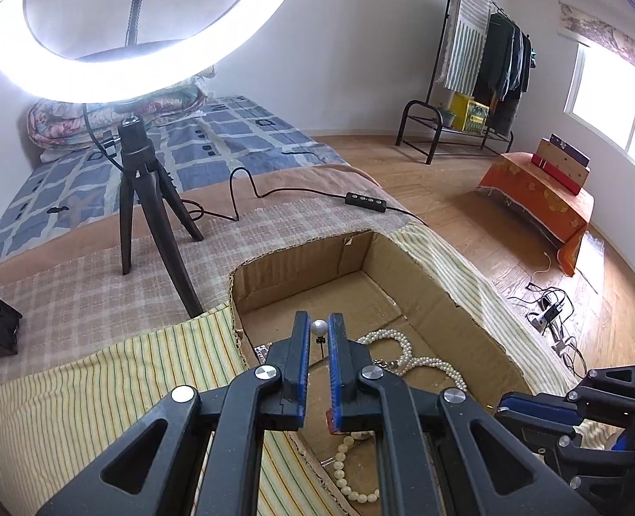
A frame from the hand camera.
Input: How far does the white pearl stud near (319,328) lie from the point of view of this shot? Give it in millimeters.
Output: 151 mm
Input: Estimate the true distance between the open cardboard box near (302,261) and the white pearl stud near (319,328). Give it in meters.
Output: 0.115 m
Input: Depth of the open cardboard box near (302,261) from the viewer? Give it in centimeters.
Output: 25.9 cm
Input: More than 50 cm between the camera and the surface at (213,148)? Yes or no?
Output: yes
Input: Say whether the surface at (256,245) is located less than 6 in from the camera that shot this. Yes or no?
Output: no
